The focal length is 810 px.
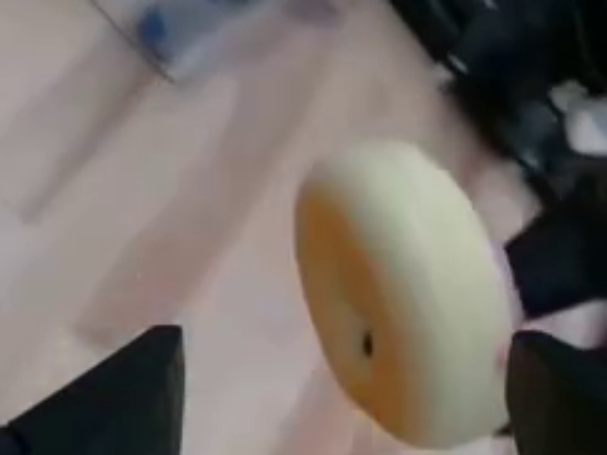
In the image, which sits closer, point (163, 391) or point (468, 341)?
point (163, 391)

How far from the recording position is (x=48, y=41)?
419mm

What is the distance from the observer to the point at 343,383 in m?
0.203

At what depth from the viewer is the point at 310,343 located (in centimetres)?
49.0

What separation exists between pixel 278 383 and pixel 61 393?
0.386 m

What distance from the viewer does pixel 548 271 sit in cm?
19.2

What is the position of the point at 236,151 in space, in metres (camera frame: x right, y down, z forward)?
(-0.042, -0.046, 0.493)

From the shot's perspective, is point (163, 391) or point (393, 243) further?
point (393, 243)

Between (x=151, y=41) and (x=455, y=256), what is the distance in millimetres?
326

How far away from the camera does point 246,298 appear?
1.519ft

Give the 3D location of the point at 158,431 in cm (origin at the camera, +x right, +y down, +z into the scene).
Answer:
(-1.6, 2.3, 8.9)

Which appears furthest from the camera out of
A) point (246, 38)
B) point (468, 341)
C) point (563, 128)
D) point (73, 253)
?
point (563, 128)

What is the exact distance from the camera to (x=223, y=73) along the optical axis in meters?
0.503

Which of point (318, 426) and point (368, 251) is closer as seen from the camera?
point (368, 251)

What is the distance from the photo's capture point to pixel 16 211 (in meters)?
0.378

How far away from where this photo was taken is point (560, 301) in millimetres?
194

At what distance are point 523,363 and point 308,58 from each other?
486 mm

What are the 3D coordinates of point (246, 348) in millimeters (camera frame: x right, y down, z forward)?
(-33, 68, 452)

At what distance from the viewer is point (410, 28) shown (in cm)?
67.2

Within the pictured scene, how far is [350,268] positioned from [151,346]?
0.090 m

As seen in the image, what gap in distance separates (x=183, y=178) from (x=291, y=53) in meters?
0.148

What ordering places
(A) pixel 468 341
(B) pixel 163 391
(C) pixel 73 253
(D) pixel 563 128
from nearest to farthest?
(B) pixel 163 391 < (A) pixel 468 341 < (C) pixel 73 253 < (D) pixel 563 128

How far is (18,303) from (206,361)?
0.354ft
